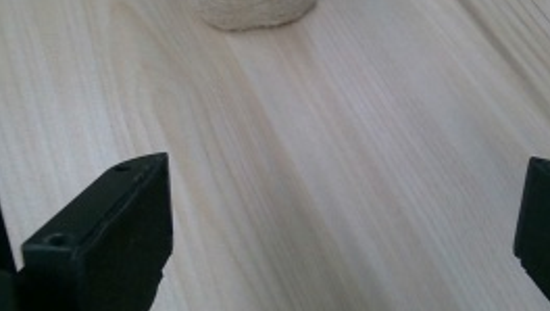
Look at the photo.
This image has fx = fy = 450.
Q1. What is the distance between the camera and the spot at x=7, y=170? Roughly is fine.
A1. Its depth is about 186 millimetres.

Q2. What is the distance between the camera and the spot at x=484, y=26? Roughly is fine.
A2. Its depth is about 189 millimetres.

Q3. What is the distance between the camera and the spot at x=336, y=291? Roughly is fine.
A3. Its depth is about 160 millimetres.

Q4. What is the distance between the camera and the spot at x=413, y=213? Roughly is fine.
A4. Its depth is about 166 millimetres.

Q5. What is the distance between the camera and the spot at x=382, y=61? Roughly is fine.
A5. Its depth is about 188 millimetres.

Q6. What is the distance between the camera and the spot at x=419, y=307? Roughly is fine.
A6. Its depth is about 156 millimetres.

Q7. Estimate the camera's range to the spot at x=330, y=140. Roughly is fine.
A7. Roughly 179 millimetres from the viewpoint.

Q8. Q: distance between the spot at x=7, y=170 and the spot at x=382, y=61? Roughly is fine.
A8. Close to 159 millimetres.

